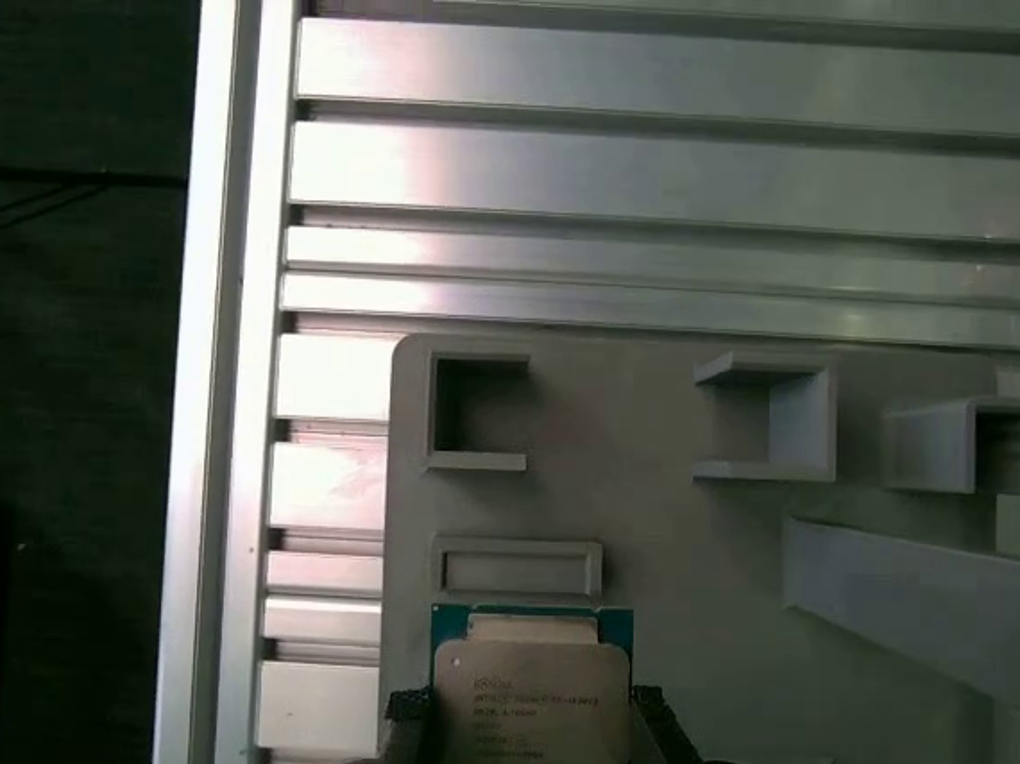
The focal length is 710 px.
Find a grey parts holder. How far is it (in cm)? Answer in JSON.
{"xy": [977, 442], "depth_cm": 23.4}
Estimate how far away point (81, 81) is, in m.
1.13
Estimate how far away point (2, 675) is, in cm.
107.4
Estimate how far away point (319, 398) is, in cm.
26.1
